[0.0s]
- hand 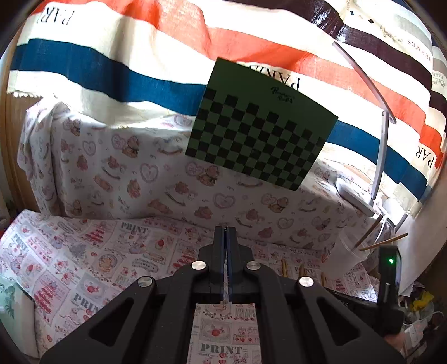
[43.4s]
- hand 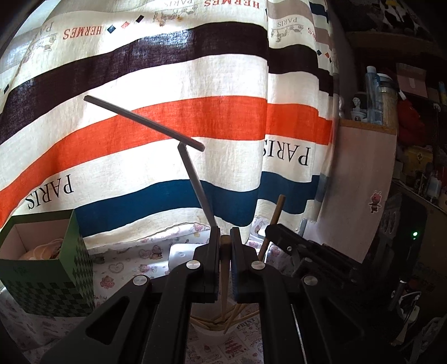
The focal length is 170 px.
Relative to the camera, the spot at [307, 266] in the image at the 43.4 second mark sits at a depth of eleven centimetres.
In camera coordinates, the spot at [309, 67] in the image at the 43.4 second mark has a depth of twenty-three centimetres.
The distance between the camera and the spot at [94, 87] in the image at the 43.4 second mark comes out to nineteen centimetres.
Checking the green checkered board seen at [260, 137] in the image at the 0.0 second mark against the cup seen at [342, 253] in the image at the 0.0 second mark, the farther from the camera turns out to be the cup.
